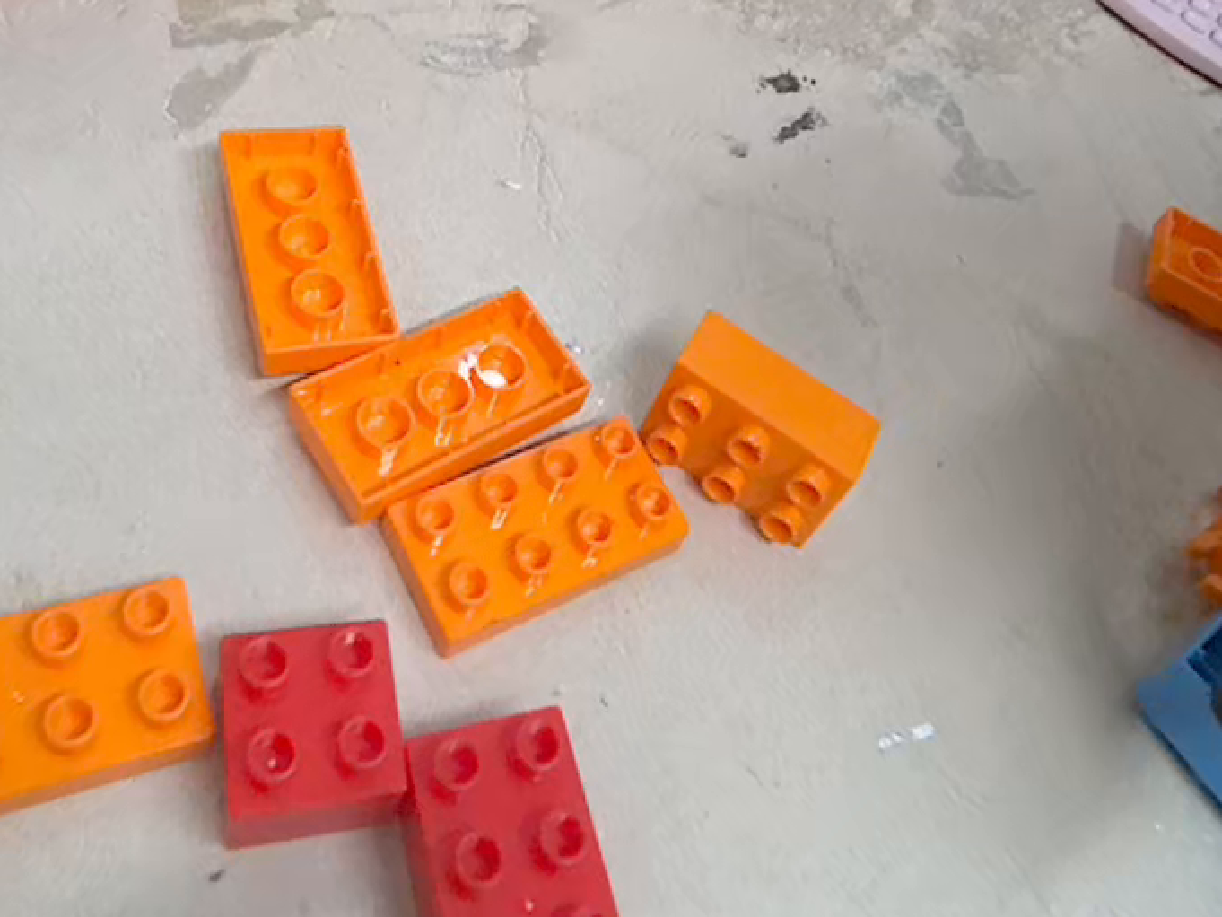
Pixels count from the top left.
Operator: If I want a cropped picture showing the orange brick seen at x=291, y=174 without the orange lego seen at x=4, y=713, should I cut from the right or left side?
Robot: left
Operator: Which side of the orange lego seen at x=4, y=713 needs a block so the orange brick seen at x=291, y=174 can't slide sideways into it, right or left, from the camera's view?
Robot: right
